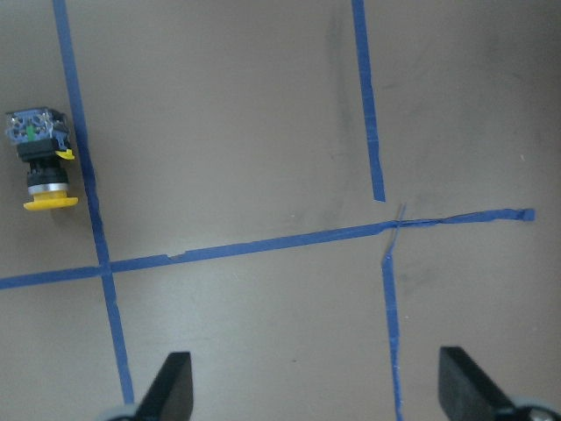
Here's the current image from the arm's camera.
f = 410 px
> Give an estimate of the distance between the spot at pixel (103, 101) and the spot at pixel (465, 38). In cm, please.
About 30.5 centimetres.
> Quick one: depth of the spot at pixel (465, 38)? In cm, please.
About 33.9 centimetres.
> How far does the spot at pixel (441, 263) lie from the point of view of this shot? In cm, please.
About 36.0 centimetres.
> How far is the spot at pixel (149, 344) from where the picture was taken? In cm, please.
About 35.9 centimetres.
> In this picture, how far from the camera is the spot at pixel (453, 32)? In cm, please.
About 33.8 centimetres.
